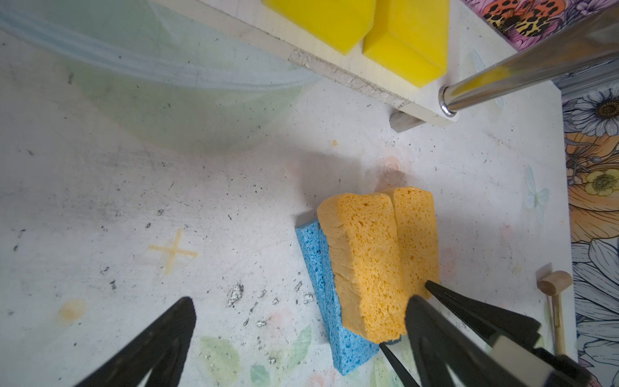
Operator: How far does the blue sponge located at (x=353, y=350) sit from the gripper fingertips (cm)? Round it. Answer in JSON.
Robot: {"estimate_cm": 14}
